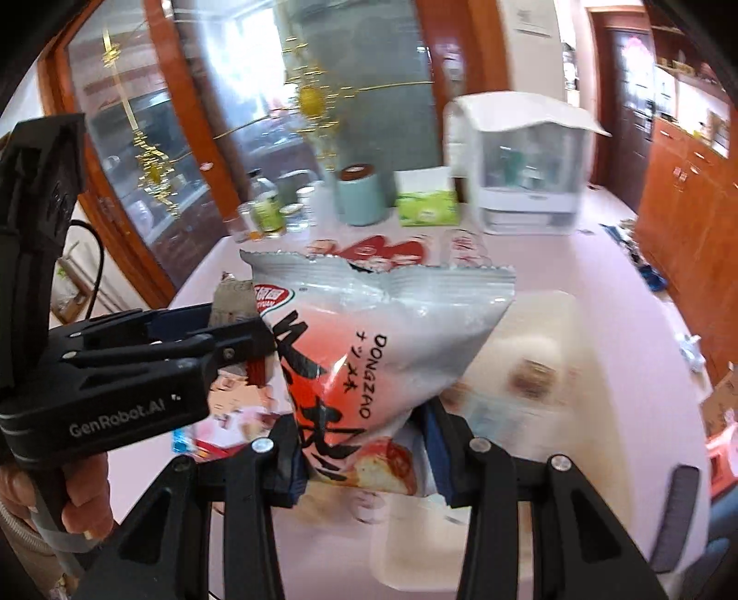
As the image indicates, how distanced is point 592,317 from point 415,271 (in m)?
0.456

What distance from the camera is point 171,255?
50.86 inches

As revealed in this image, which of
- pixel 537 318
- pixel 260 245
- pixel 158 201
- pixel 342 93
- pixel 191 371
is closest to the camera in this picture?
pixel 191 371

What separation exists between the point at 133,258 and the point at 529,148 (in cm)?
153.5

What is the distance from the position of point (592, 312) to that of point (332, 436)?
1.600 ft

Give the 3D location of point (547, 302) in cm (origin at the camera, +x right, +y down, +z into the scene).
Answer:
(23.2, -2.0, 31.8)

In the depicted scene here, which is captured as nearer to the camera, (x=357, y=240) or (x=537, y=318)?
(x=537, y=318)

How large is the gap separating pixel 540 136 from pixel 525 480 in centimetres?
56.4

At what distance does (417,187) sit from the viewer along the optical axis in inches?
23.25

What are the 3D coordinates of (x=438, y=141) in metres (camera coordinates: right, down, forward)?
(0.171, -0.438, 0.587)

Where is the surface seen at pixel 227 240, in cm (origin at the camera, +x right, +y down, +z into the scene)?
(-46.1, -25.0, 80.4)

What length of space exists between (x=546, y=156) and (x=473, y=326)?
55.0cm

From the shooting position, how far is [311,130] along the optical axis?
58.6 centimetres

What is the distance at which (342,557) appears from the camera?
230 millimetres

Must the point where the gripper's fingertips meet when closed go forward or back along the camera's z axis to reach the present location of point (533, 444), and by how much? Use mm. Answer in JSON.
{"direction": "forward", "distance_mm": 121}

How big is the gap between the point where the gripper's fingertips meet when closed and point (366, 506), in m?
0.228

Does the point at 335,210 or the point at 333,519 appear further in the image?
the point at 335,210

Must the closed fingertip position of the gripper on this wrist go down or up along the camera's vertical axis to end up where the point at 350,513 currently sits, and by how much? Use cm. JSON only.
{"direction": "down", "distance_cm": 18.8}

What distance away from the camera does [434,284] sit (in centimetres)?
7.4

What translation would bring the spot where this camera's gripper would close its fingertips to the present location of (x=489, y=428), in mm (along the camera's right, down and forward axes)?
(127, 82, 138)

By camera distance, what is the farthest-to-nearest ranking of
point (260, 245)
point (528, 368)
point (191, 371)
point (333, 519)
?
point (260, 245) → point (528, 368) → point (333, 519) → point (191, 371)

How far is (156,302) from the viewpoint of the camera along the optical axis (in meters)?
1.145

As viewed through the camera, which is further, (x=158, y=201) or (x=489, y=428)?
(x=158, y=201)

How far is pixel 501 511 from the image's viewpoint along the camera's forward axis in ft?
0.160

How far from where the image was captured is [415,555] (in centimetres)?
21.9

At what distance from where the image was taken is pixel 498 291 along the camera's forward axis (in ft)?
0.234

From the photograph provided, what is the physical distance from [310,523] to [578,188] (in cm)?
71.3
